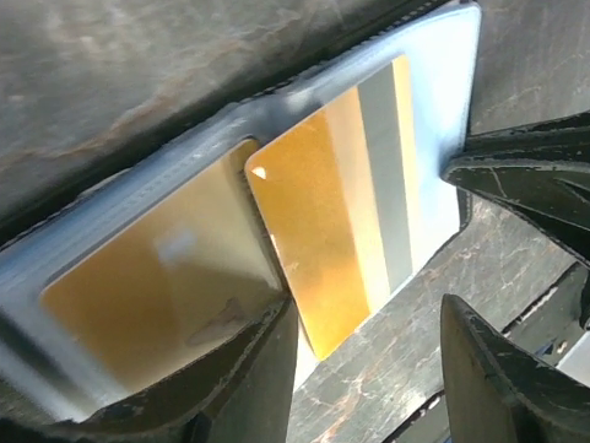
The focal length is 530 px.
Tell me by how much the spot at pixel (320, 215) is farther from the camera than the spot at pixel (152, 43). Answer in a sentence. It's 3.4 centimeters deeper.
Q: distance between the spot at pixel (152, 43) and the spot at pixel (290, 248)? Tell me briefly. Around 5.8 centimeters.
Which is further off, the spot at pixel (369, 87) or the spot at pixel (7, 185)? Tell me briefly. The spot at pixel (369, 87).
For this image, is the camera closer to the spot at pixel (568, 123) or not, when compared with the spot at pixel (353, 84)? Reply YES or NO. NO
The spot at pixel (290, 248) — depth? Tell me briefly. Roughly 14.0 centimeters from the viewpoint.
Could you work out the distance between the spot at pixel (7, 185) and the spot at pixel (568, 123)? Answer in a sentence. I get 14.5 centimeters.
